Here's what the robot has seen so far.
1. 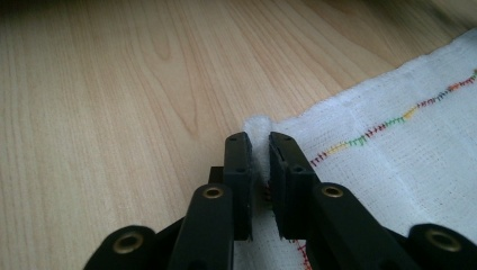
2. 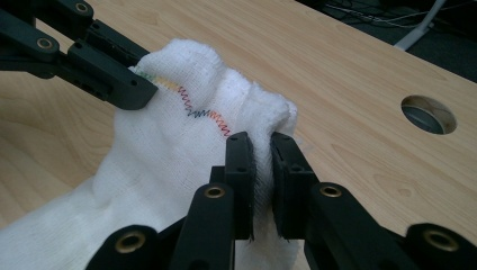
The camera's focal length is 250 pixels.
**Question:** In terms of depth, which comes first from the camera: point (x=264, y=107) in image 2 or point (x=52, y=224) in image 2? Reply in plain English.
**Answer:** Comparing how far point (x=264, y=107) in image 2 and point (x=52, y=224) in image 2 are from the camera, the nearer is point (x=264, y=107) in image 2.

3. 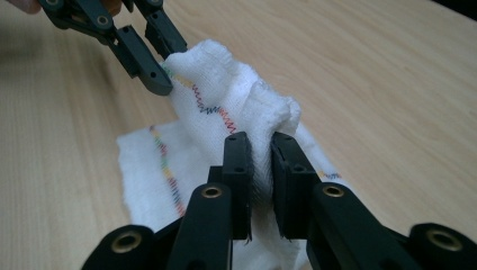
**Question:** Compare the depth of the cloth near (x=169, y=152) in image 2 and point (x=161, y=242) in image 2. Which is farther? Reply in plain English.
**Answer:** Comparing the cloth near (x=169, y=152) in image 2 with point (x=161, y=242) in image 2, the object at greater depth is the cloth near (x=169, y=152) in image 2.

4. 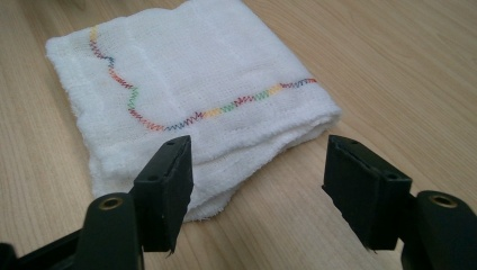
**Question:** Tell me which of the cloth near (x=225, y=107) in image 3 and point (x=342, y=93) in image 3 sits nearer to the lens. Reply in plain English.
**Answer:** Looking at the cloth near (x=225, y=107) in image 3 and point (x=342, y=93) in image 3, the camera sits closer to the cloth near (x=225, y=107) in image 3.

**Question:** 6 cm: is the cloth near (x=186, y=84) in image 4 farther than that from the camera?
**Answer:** Yes.

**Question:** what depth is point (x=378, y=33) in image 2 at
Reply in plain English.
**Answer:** The range from the camera to point (x=378, y=33) in image 2 is 150.2 cm.

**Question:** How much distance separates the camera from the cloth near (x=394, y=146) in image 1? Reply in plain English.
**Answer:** The range from the camera to the cloth near (x=394, y=146) in image 1 is 10.9 cm.

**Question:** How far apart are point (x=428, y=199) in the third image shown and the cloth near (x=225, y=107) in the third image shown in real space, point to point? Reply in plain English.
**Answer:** Between point (x=428, y=199) in the third image shown and the cloth near (x=225, y=107) in the third image shown, the distance is 17.3 cm.

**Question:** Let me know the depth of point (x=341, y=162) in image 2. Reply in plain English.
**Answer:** The distance between the camera and point (x=341, y=162) in image 2 comes out to 19.7 cm.

